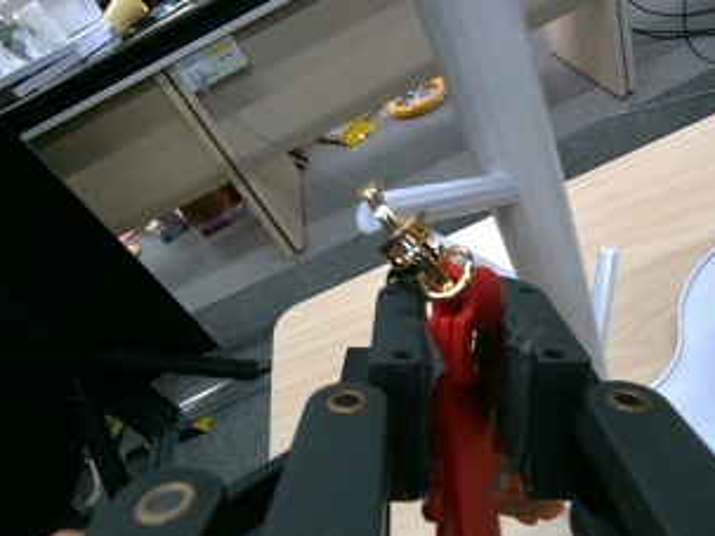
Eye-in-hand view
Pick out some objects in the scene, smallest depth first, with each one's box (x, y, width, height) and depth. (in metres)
- white rack stand: [385, 0, 221, 378], 0.102 m
- white glossy container: [14, 0, 54, 52], 1.359 m
- orange round object: [387, 78, 59, 42], 2.098 m

